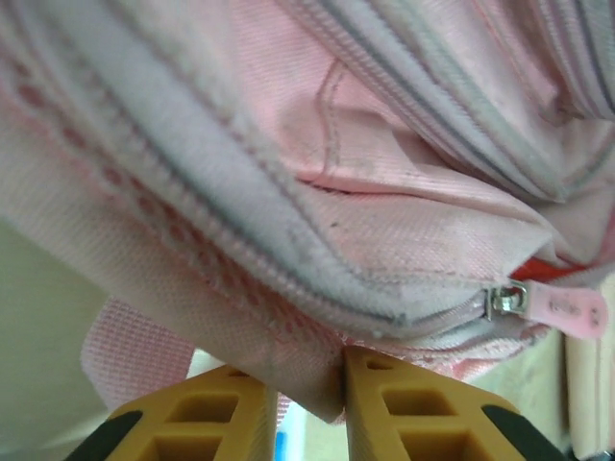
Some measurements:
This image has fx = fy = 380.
Q: Identify whichever of point (336, 237) and point (564, 304) lies farther from the camera.
A: point (564, 304)
Q: Find the depth of point (411, 51). I need it in meters.
A: 0.073 meters
Q: camera to point (407, 166) distance pls
I need it in meters.
A: 0.080 meters
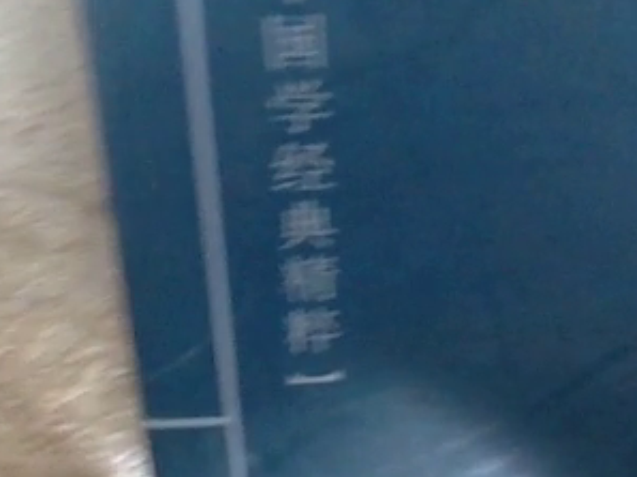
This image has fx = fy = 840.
Q: Find the depth of point (413, 452). I need it in meters.
A: 0.089 meters
Q: camera to point (417, 99) distance pls
I need it in meters.
A: 0.075 meters
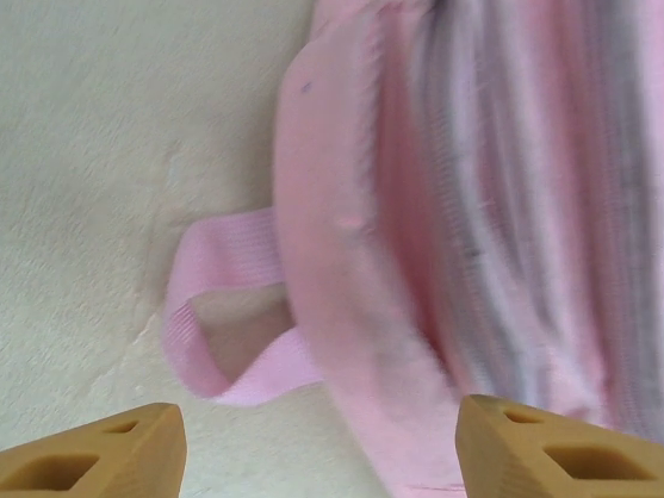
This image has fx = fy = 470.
Q: Find the depth of point (368, 229). I need it in meters.
A: 0.116 meters
Q: camera to point (262, 323) distance pls
I need it in meters.
A: 0.156 meters
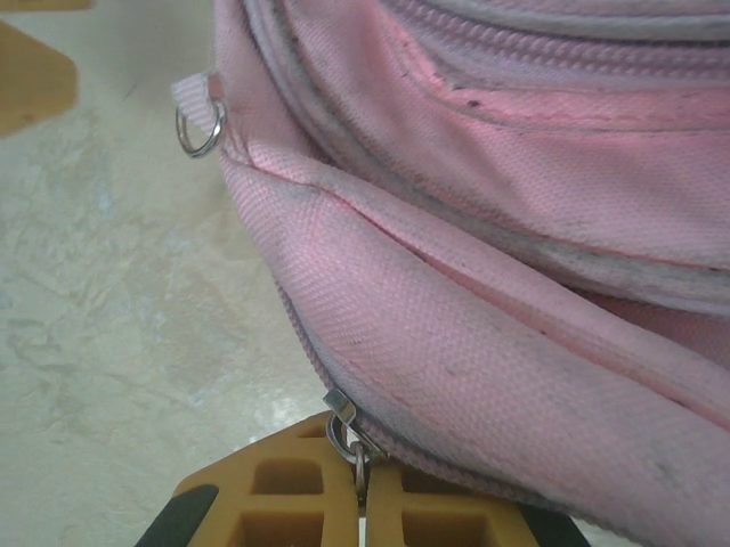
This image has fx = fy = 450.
Q: Find the depth of point (196, 463). I need it in meters.
A: 0.175 meters
Q: camera to point (30, 187) distance pls
I need it in meters.
A: 0.225 meters
